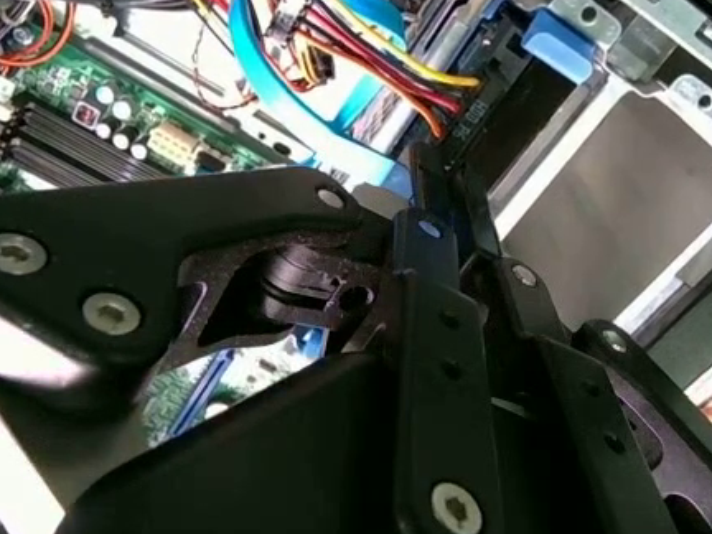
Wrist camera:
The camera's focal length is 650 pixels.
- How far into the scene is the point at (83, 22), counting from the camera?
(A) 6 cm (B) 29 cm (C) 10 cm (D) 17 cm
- B
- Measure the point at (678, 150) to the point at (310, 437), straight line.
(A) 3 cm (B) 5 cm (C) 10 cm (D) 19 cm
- D
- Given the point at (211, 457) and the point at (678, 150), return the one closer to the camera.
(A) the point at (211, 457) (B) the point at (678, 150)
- A
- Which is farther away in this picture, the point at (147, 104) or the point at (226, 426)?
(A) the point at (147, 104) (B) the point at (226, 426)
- A
